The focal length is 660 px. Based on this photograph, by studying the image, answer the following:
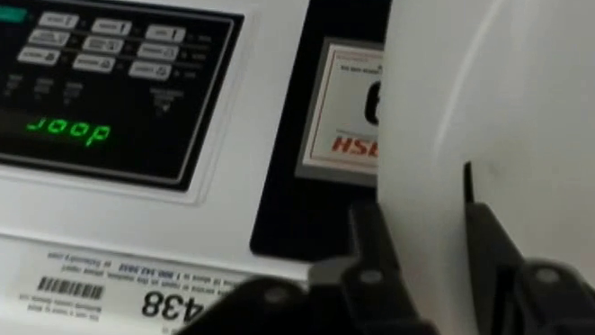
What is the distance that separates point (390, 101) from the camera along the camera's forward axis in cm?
17.0

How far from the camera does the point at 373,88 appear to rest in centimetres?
37.4

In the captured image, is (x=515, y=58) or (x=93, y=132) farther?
(x=93, y=132)

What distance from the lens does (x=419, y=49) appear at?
0.169 meters

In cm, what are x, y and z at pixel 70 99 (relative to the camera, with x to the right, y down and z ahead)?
(-12.8, -3.8, 37.3)

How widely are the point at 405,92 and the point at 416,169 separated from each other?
2.0 centimetres

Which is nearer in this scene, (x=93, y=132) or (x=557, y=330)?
(x=557, y=330)

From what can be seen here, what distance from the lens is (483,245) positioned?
147mm

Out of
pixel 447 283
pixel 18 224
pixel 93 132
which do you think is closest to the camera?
pixel 447 283

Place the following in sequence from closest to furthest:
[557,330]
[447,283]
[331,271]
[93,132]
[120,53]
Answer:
[557,330], [331,271], [447,283], [93,132], [120,53]

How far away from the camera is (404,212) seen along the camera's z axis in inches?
6.43

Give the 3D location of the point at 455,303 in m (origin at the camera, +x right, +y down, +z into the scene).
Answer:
(0.039, 0.033, 0.162)

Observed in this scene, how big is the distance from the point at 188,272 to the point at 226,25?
0.168m

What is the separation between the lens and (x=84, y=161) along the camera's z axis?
34.7 cm

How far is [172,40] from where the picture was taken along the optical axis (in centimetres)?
40.0

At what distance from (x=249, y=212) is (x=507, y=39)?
0.597 ft

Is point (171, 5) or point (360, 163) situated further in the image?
point (171, 5)

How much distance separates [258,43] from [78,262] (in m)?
0.167

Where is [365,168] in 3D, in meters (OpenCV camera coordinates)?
(0.035, 0.001, 0.341)

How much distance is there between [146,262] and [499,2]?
209 mm

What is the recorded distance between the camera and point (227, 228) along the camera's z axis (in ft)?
1.057

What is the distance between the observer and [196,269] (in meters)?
0.309

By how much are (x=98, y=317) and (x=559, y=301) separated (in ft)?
0.751
